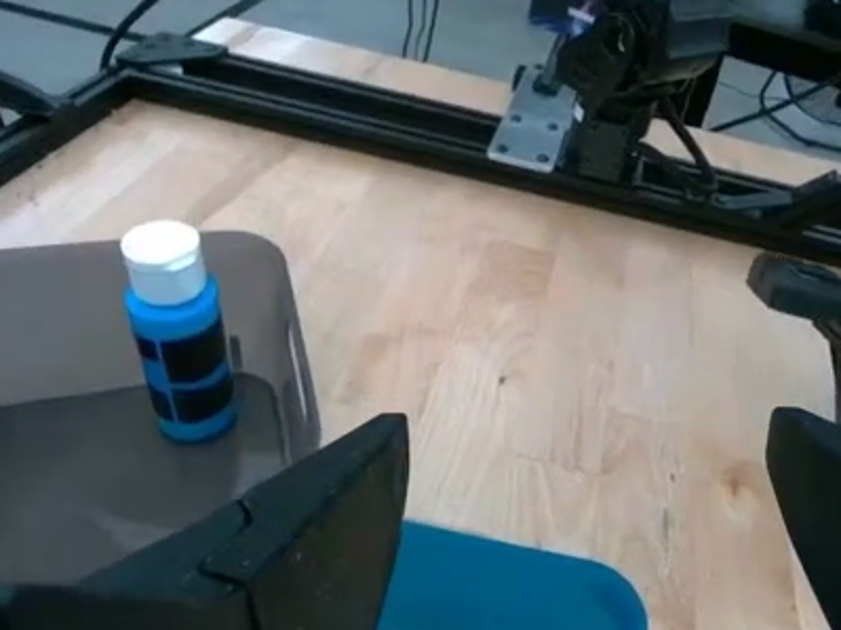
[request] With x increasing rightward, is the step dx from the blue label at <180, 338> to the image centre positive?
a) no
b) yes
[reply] b
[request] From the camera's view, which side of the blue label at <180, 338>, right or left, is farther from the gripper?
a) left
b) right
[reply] a
